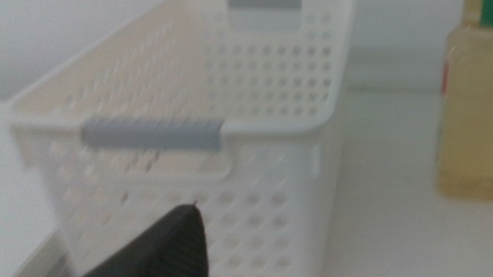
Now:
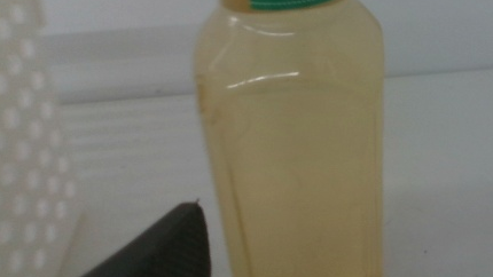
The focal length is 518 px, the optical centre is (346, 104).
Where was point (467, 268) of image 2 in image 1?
out of view
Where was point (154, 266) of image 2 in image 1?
on the gripper
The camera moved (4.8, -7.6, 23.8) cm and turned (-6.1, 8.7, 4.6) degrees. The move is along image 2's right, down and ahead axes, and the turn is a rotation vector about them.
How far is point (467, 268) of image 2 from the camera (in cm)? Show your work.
Match in image 1: out of view, so can't triangulate
Depth ≈ 25.5 cm
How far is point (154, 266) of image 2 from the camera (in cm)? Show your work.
Match in image 1: it moves with the camera, so can't triangulate
Depth ≈ 9.2 cm
